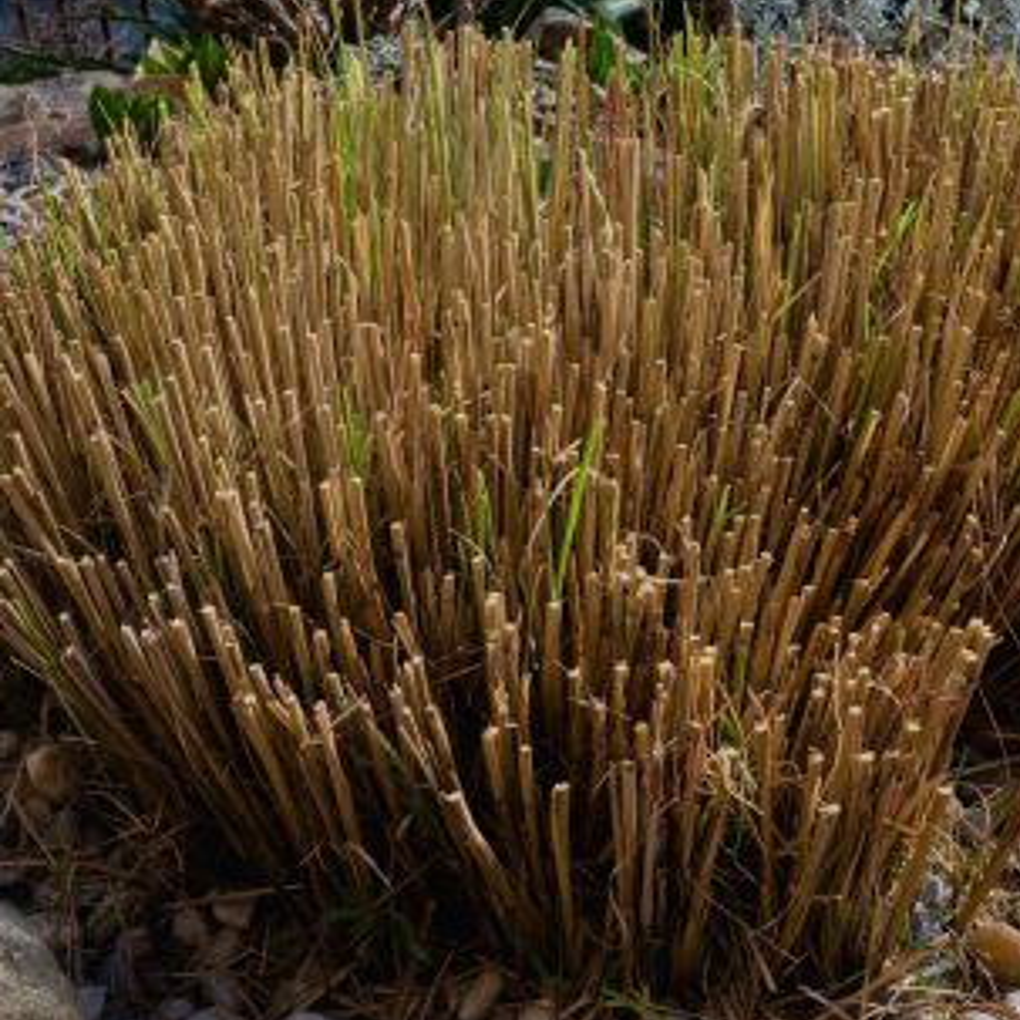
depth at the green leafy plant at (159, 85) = 7.8 ft
